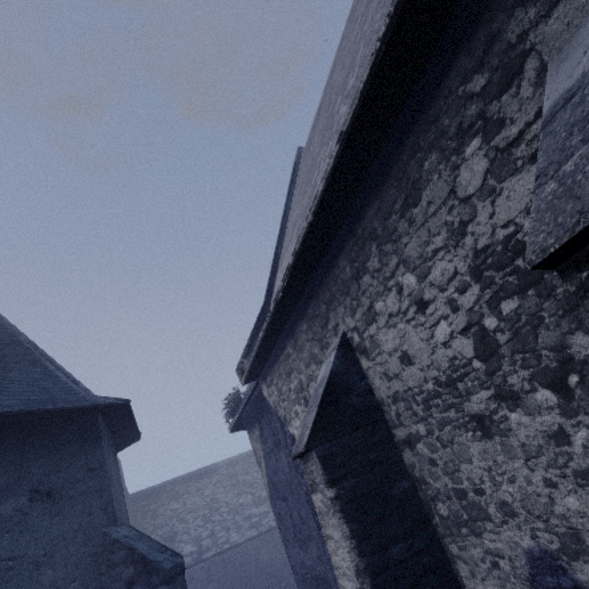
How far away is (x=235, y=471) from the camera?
121 feet

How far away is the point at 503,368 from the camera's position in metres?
3.29

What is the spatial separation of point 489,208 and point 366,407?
2.85 metres

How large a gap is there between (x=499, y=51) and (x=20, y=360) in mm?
10180

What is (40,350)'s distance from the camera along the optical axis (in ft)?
32.5

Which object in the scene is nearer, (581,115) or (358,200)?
(581,115)

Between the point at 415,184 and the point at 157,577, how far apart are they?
25.2ft

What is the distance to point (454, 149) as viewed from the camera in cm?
324

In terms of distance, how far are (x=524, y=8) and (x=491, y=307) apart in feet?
6.44

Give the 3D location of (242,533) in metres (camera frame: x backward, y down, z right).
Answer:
(-30.61, 16.94, -3.68)

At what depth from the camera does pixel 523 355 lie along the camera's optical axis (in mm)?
3100

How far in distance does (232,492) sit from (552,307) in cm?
3601

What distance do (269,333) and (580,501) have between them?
508cm

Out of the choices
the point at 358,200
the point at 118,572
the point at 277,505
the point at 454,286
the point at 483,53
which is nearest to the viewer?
the point at 483,53

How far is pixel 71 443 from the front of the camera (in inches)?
326

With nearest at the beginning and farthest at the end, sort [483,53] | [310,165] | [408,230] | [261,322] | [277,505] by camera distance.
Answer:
[483,53], [408,230], [310,165], [261,322], [277,505]

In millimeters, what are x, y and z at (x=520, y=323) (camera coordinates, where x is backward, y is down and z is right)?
(-3058, 206, 1611)

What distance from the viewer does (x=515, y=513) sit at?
11.6 ft

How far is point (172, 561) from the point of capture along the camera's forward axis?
7.77 m

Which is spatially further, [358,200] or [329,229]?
[329,229]

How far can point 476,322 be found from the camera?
3.43 meters

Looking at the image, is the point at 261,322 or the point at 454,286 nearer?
the point at 454,286

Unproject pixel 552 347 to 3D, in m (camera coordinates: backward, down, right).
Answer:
(-2.87, 0.35, 1.72)
